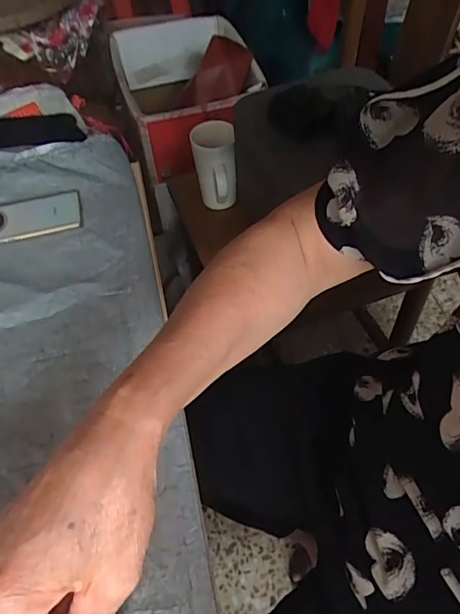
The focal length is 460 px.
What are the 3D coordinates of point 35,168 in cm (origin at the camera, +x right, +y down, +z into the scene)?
(-29.3, -20.9, 69.7)

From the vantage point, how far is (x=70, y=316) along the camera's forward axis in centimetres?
53.3

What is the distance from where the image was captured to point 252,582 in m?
0.900

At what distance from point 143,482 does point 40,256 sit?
17.77 inches

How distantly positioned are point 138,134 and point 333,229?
39.09 inches

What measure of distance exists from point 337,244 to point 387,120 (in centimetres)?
8.8

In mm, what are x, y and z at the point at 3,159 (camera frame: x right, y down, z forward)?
(-352, -229, 719)

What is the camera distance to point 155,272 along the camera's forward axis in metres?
0.565

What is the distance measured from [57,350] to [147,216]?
0.240 m

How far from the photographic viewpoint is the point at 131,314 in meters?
0.532

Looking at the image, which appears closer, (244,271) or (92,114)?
(244,271)

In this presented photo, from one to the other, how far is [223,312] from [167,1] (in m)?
2.520

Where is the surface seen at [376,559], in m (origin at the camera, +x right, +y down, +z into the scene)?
(0.120, 0.206, 0.378)

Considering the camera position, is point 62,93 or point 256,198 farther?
point 62,93

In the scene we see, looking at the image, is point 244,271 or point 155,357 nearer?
point 155,357

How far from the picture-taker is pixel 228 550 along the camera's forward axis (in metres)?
0.937

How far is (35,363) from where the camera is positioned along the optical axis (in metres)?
0.498

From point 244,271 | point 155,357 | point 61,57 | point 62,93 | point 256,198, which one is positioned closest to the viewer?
point 155,357

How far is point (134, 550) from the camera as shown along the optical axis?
0.216 m

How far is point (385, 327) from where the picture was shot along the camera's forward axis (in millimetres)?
1320

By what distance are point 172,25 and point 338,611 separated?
80.13 inches

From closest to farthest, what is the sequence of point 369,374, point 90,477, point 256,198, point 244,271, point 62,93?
point 90,477 → point 244,271 → point 369,374 → point 256,198 → point 62,93

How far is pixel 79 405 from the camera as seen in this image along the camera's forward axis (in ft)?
1.530
